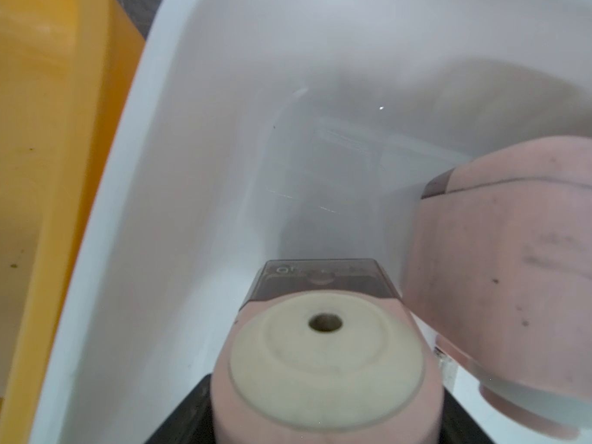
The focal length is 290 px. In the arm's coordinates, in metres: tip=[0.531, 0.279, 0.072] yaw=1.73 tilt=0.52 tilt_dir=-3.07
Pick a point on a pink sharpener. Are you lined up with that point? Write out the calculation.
Pink sharpener: at (325, 368)
Spot straight below the gripper: (314, 336)
Gap right in the picture ≈ 0.000 m
Gap up in the picture ≈ 0.018 m (as if seen from straight overhead; perspective puts the point's pixel below the landing spot)
Picture right, in the arm's axes = (cos(yaw), sin(yaw)) = (cos(1.73), sin(1.73)) = (-0.159, 0.987)
Picture up, in the arm's axes = (-sin(yaw), cos(yaw)) = (-0.987, -0.159)
Move = gap right · picture right + gap up · picture up = 0.000 · (-0.159, 0.987) + 0.018 · (-0.987, -0.159) = (-0.018, -0.003) m
New position = tip + move = (0.531, 0.279) + (-0.018, -0.003) = (0.513, 0.276) m
Length of the move = √((-0.018)² + (-0.003)²) = 0.018 m
Lined up (within 0.02 m)? 0.018 < 0.02, so yes
